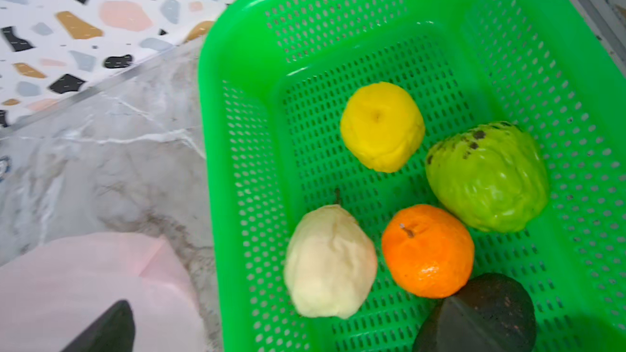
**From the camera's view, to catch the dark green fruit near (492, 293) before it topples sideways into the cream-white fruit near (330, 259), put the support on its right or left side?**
left

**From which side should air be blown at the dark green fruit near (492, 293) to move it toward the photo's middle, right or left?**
right

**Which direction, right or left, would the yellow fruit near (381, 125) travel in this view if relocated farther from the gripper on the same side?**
right

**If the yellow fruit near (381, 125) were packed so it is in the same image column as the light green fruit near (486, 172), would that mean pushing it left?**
no

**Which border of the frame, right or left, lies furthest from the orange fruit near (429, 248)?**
left

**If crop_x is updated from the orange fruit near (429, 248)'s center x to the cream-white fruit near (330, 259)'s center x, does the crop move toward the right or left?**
left

